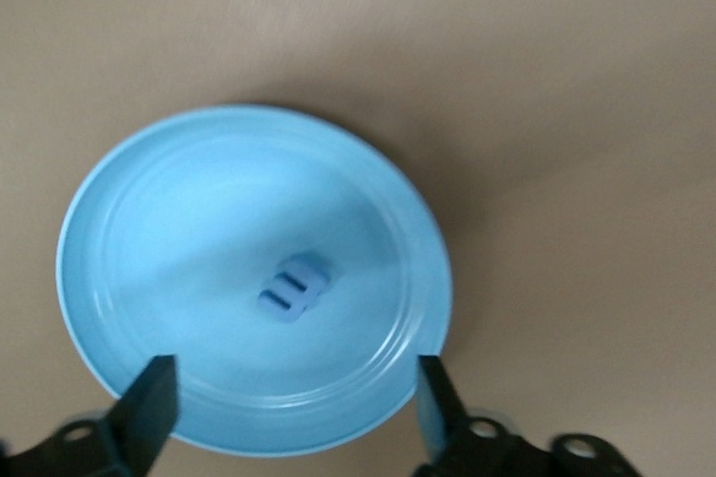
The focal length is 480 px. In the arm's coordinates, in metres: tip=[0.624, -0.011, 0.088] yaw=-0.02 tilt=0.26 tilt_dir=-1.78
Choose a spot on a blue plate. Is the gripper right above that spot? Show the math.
Blue plate: at (152, 223)
Where the gripper would land: (315, 255)
Error right in the image ≈ -0.083 m
Error up in the image ≈ 0.017 m
Image right, in the arm's axes = (cos(yaw), sin(yaw)) = (cos(-0.02), sin(-0.02)) = (1.000, -0.020)
Image up, in the arm's axes = (-sin(yaw), cos(yaw)) = (0.020, 1.000)
Move = error right · image right + error up · image up = -0.083 · (1.000, -0.020) + 0.017 · (0.020, 1.000) = (-0.083, 0.019) m
Target = tip + move = (0.624, -0.011) + (-0.083, 0.019) = (0.541, 0.008) m
Distance to move = √((-0.083)² + 0.019²) = 0.085 m
Lined up (within 0.02 m)? 0.085 ≥ 0.02, so no
